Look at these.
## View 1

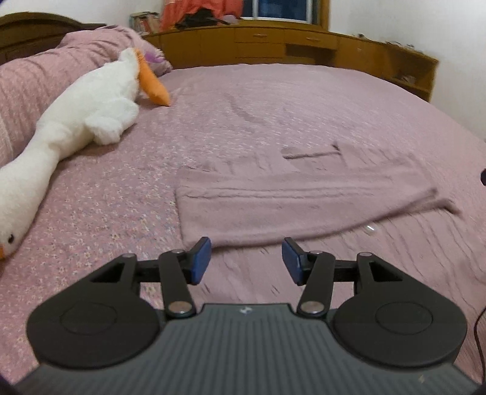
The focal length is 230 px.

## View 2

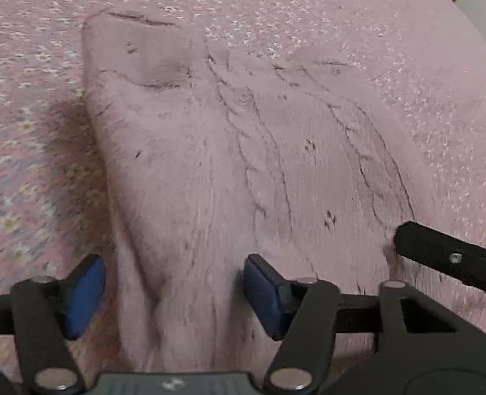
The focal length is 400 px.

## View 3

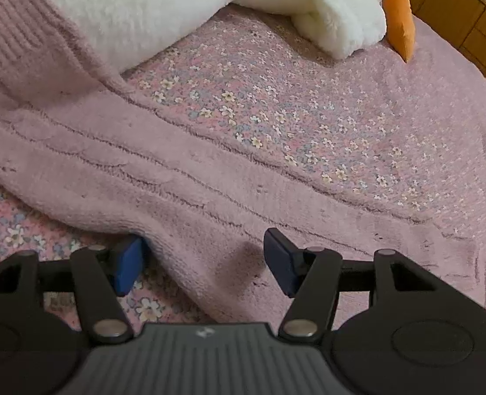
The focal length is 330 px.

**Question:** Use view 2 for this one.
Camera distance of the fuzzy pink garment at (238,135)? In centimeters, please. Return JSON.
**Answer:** {"value_cm": 19.8}

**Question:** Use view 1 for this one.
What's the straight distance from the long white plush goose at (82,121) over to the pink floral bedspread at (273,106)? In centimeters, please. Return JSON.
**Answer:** {"value_cm": 53.3}

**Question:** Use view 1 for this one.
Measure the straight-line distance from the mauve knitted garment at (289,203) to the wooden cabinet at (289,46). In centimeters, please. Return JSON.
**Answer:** {"value_cm": 245.6}

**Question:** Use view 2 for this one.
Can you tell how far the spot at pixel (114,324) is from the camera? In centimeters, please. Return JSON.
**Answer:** {"value_cm": 16.9}

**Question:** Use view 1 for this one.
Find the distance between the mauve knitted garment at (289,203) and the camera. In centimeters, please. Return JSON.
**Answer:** {"value_cm": 30.9}

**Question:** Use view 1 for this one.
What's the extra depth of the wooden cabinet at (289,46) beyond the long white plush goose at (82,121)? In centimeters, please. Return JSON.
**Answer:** {"value_cm": 171.0}

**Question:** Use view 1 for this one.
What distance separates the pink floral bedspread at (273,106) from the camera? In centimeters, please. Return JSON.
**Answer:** {"value_cm": 64.0}

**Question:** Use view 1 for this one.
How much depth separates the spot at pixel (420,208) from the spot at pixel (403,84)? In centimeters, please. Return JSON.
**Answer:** {"value_cm": 149.3}

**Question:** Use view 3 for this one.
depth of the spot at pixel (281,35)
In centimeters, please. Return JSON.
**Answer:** {"value_cm": 37.9}

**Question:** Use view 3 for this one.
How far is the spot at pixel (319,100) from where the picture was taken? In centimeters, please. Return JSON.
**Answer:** {"value_cm": 31.4}

